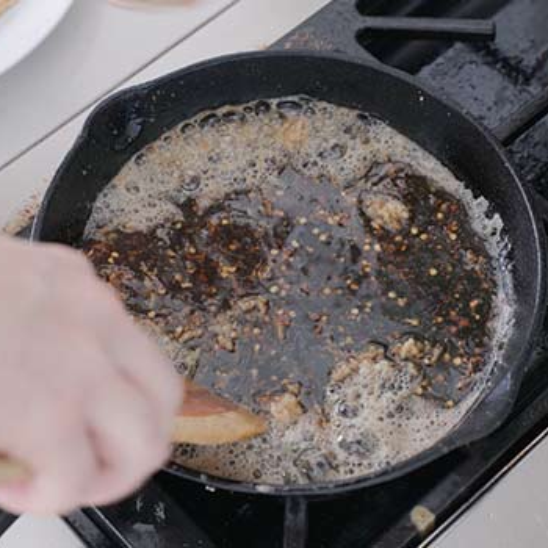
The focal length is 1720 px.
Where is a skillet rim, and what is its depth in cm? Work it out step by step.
Pixel: (509, 177)
Edge pixels: (162, 79), (500, 421)
Span in the image = √((500 - 162)² + (421 - 79)²) = 481 px
Real span ≈ 31.2 cm
Distance from the camera = focal length × real span / span in the image = 1720 × 31.2 / 481 = 111.6 cm
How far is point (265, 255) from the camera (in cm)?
121.8
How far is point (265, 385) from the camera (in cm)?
117.7
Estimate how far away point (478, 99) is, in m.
1.32
